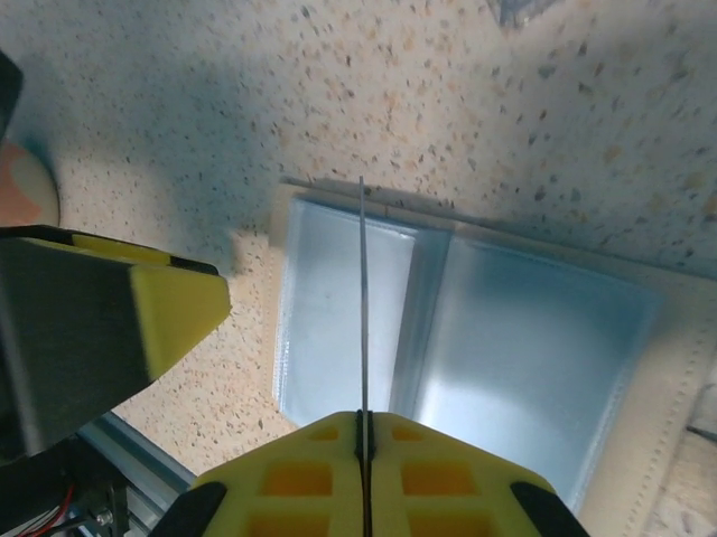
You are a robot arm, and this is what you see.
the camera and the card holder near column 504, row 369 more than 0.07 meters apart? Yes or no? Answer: Yes.
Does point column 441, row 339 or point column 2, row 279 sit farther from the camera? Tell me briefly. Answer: point column 441, row 339
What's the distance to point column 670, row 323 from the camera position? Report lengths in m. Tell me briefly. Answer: I'd estimate 0.116 meters.
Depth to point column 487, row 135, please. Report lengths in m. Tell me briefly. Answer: 0.136 meters.
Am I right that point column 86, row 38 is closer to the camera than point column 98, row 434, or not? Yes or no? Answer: Yes.
